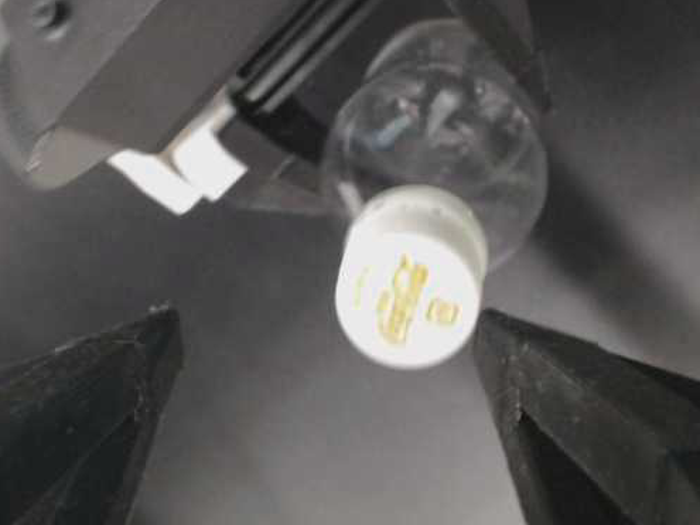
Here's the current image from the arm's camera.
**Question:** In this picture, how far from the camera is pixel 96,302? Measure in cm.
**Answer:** 44.4 centimetres

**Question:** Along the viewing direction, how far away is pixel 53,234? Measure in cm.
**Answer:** 43.3 centimetres

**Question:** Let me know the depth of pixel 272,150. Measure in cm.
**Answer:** 29.0 centimetres

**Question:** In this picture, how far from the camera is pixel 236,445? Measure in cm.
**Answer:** 46.3 centimetres

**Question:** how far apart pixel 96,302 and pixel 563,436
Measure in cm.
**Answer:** 35.2 centimetres

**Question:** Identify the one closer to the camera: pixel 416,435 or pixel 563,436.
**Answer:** pixel 563,436

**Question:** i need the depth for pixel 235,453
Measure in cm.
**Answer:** 46.5 centimetres

